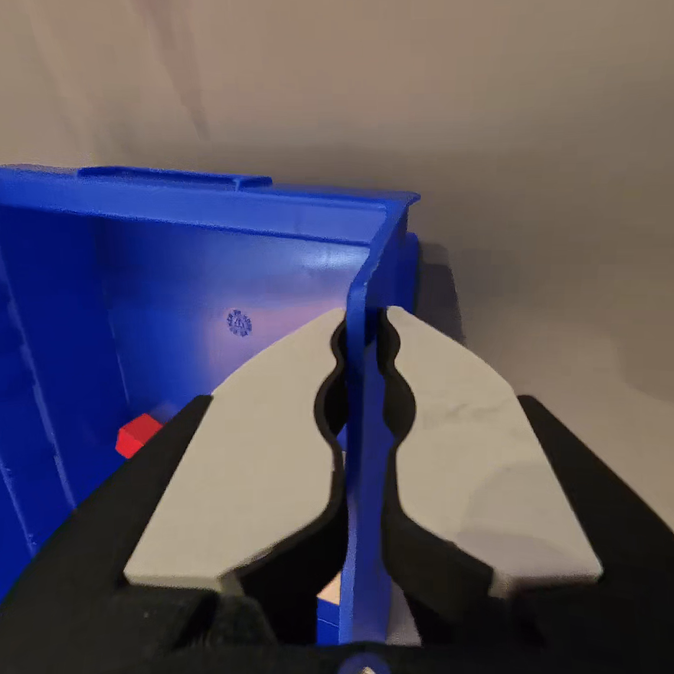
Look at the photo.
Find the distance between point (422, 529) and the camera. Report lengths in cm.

approximately 6.7 cm

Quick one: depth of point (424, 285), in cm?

approximately 20.8 cm

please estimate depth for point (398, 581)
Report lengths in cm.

approximately 7.3 cm

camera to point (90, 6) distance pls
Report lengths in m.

approximately 0.233 m

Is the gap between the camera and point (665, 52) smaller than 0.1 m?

no

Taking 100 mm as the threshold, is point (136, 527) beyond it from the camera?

no

